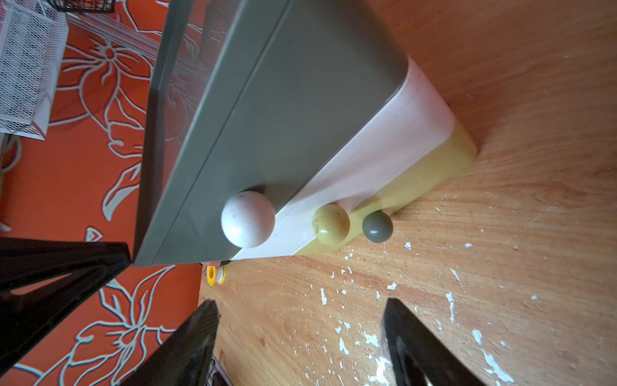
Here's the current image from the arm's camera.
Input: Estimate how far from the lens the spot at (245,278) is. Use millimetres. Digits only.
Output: 469
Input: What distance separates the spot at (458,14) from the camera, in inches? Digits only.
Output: 8.4
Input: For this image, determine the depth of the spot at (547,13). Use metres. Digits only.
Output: 0.166
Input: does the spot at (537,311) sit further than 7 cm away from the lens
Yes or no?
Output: Yes
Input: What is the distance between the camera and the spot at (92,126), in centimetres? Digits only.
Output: 52.4
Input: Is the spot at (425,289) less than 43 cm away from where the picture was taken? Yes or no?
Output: Yes
